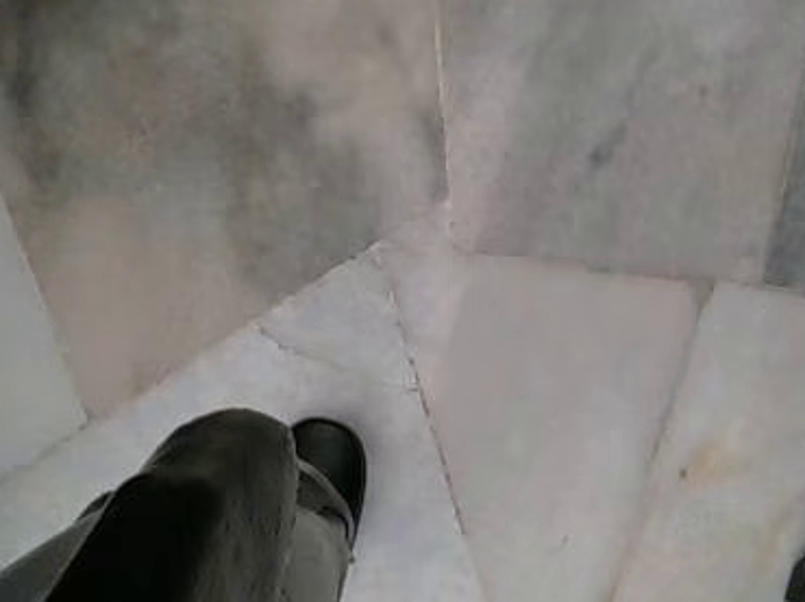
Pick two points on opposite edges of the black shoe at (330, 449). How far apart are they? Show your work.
Actual size ≈ 6.2 cm
Opposite edges: (306, 419), (364, 490)
Size in the image = √((364 - 306)² + (490 - 419)²) = 92 px
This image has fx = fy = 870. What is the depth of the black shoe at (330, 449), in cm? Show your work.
Distance = focal length · actual size / size in the image = 870 · 6.2 / 92 = 58.6 cm
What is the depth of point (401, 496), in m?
0.61
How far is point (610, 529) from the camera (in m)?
0.62
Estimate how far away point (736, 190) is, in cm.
62.4
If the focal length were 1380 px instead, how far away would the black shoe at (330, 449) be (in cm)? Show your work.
Distance = focal length · actual size / size in the image = 1380 · 6.2 / 92 = 93.0 cm
